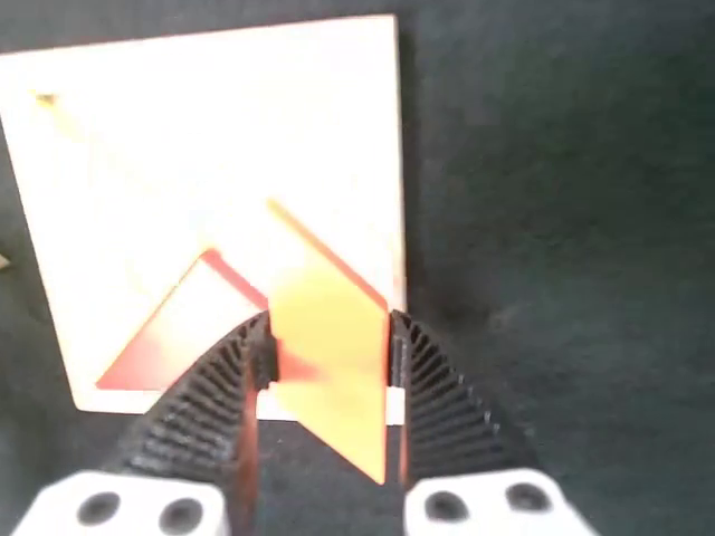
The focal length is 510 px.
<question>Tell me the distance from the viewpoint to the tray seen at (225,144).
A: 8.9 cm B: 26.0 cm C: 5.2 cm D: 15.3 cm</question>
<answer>D</answer>
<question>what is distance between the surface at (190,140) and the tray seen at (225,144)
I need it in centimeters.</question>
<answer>1.1 cm.</answer>
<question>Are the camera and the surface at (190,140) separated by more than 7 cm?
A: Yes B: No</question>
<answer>A</answer>
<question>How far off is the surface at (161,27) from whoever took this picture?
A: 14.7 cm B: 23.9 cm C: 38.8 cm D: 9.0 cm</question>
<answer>A</answer>
